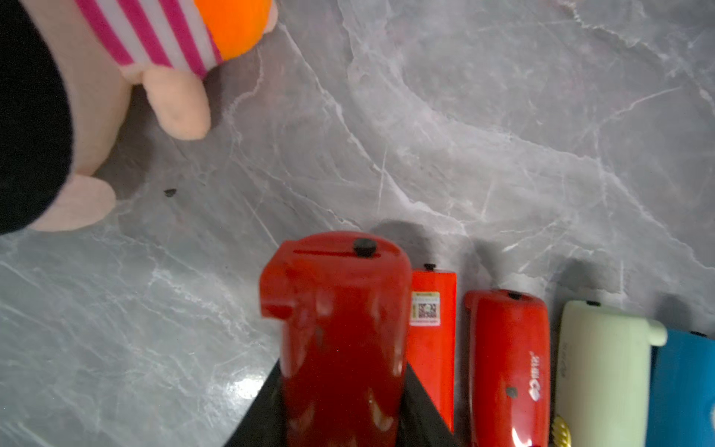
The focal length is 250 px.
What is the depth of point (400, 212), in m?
0.150
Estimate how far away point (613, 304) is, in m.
0.166
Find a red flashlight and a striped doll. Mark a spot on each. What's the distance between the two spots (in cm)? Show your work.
Red flashlight: pixel (340, 309), depth: about 6.1 cm
Striped doll: pixel (154, 39), depth: about 9.5 cm
Offset across the image: about 11.1 cm
Depth offset = 9.5 - 6.1 = 3.4 cm
Total distance = sqrt(offset across the image^2 + depth offset^2) = sqrt(11.1^2 + 3.4^2) = 11.6 cm
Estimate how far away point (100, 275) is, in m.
0.131
